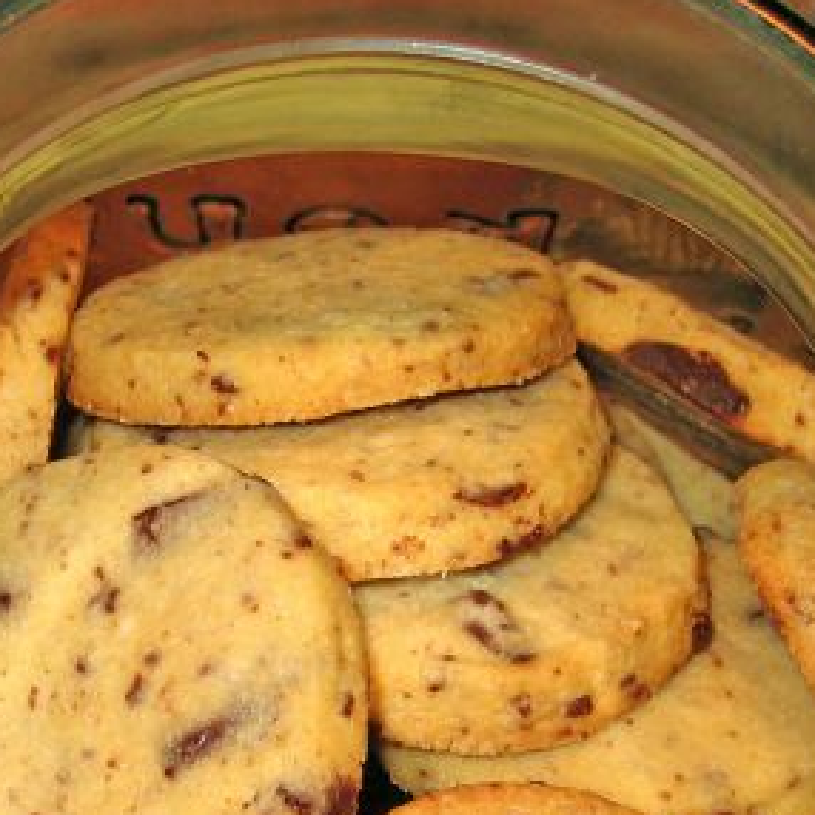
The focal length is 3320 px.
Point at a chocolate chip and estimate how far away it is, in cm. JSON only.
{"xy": [691, 377], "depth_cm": 38.2}
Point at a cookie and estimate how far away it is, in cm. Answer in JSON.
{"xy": [423, 471], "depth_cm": 36.2}
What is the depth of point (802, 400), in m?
0.377
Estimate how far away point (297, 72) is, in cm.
35.9
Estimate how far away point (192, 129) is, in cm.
36.4
